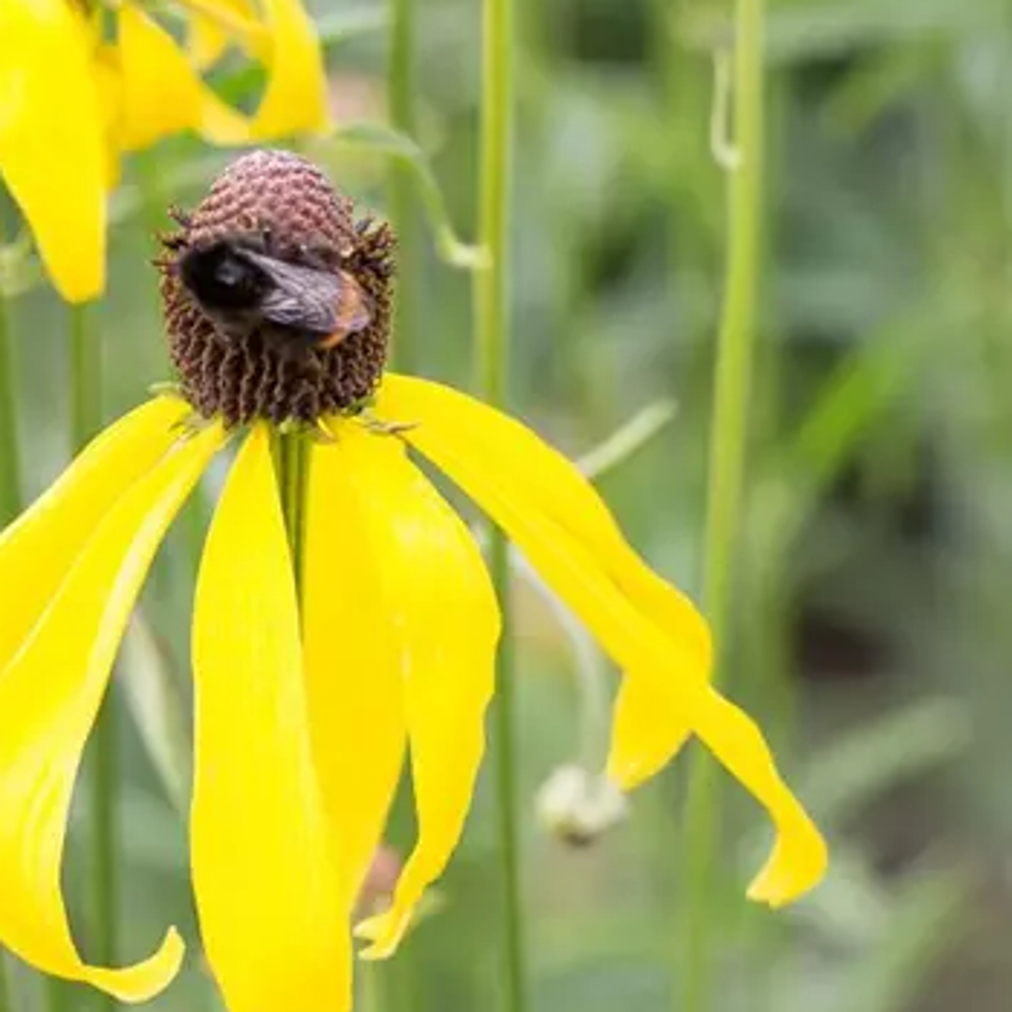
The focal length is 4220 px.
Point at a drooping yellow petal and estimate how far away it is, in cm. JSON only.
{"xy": [258, 779], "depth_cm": 28.4}
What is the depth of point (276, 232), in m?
0.297
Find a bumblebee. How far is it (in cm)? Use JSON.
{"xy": [273, 296], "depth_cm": 29.4}
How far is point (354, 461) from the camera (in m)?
0.303
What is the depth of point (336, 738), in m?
0.320
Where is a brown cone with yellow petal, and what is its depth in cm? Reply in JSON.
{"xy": [279, 296], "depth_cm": 29.3}
